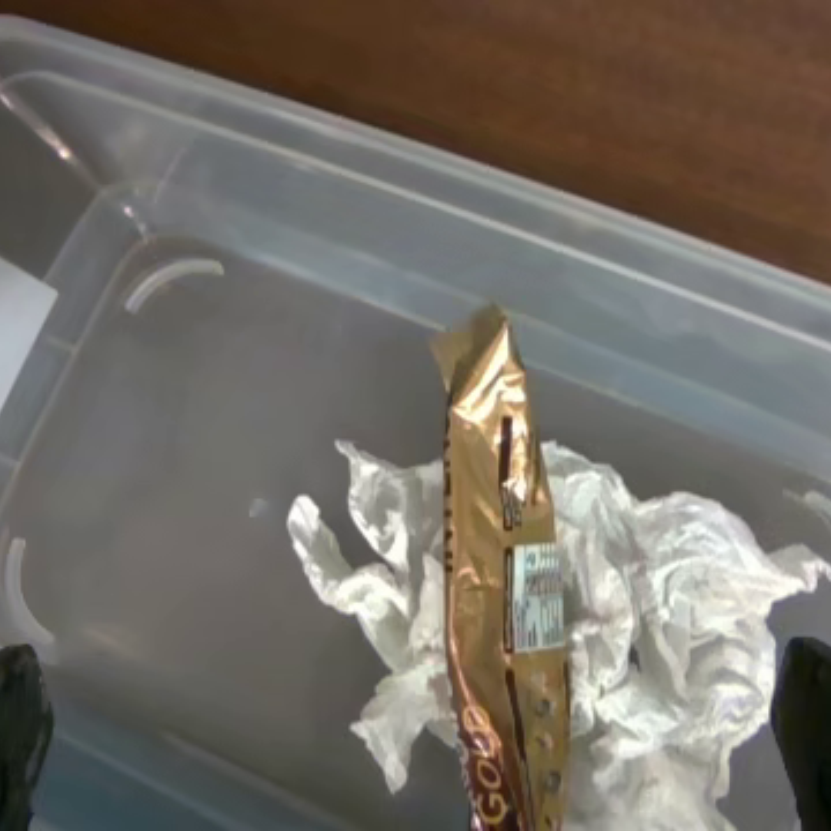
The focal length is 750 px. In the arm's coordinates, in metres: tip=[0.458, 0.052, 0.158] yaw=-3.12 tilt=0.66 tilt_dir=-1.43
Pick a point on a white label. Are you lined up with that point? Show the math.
White label: at (536, 610)
Where the gripper would land if lowered straight down: (449, 622)
Error right in the image ≈ 0.024 m
Error up in the image ≈ 0.002 m
Image right, in the arm's axes = (cos(yaw), sin(yaw)) = (cos(-3.12), sin(-3.12)) = (-1.000, -0.022)
Image up, in the arm's axes = (-sin(yaw), cos(yaw)) = (0.022, -1.000)
Move = error right × image right + error up × image up = 0.024 × (-1.000, -0.022) + 0.002 × (0.022, -1.000) = (-0.024, -0.003) m
New position = tip + move = (0.458, 0.052) + (-0.024, -0.003) = (0.434, 0.049) m
Distance to move = √((-0.024)² + (-0.003)²) = 0.024 m
Lined up (within 0.02 m)? 0.024 ≥ 0.02, so no
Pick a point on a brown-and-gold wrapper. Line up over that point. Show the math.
Brown-and-gold wrapper: at (504, 569)
Where the gripper would land if lowered straight down: (449, 622)
Error right in the image ≈ 0.015 m
Error up in the image ≈ 0.015 m
Image right, in the arm's axes = (cos(yaw), sin(yaw)) = (cos(-3.12), sin(-3.12)) = (-1.000, -0.022)
Image up, in the arm's axes = (-sin(yaw), cos(yaw)) = (0.022, -1.000)
Move = error right × image right + error up × image up = 0.015 × (-1.000, -0.022) + 0.015 × (0.022, -1.000) = (-0.015, -0.015) m
New position = tip + move = (0.458, 0.052) + (-0.015, -0.015) = (0.443, 0.037) m
Distance to move = √((-0.015)² + (-0.015)²) = 0.021 m
Lined up before the move (within 0.02 m)? 0.021 ≥ 0.02, so no
